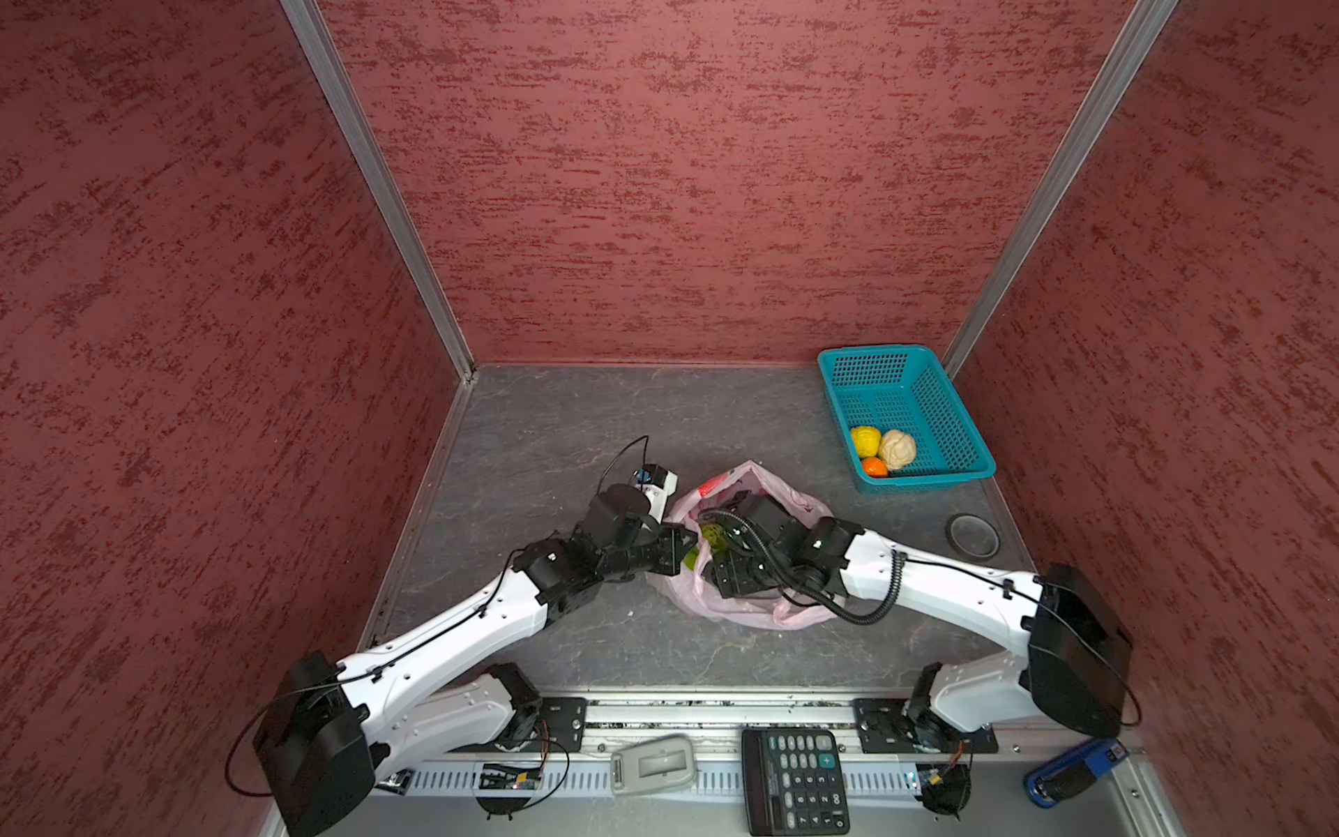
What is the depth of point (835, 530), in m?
0.60
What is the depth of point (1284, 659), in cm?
57.0
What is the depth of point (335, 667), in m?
0.43
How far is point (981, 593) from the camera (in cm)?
47.3
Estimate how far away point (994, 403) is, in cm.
111.9
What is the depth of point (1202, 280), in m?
0.67
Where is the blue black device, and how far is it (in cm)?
(1078, 766), 69.4 cm
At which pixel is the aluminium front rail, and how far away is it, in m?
(715, 724), 0.768 m
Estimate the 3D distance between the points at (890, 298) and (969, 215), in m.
0.21
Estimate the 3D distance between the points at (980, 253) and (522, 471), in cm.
105.1
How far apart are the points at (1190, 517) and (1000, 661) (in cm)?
38.2
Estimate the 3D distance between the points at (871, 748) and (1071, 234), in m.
0.92
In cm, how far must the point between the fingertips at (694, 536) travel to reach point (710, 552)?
4.7
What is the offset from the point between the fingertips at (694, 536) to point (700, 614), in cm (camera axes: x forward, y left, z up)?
-3.7, -0.9, -10.6
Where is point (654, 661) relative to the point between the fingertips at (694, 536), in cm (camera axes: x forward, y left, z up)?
4.1, 6.3, -21.2
